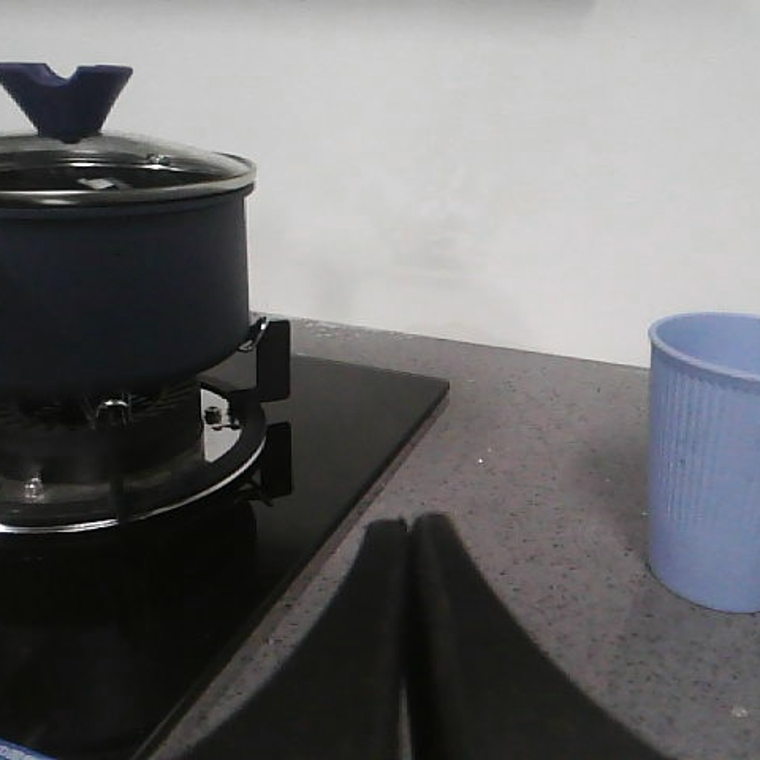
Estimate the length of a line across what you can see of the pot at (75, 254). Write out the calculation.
Real size ≈ 14.6 cm
Edge pixels: (79, 68), (79, 396)
Size in the image = 396 − 68 = 328 px
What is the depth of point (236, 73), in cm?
61.4
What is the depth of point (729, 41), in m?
0.511
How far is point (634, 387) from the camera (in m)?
0.528
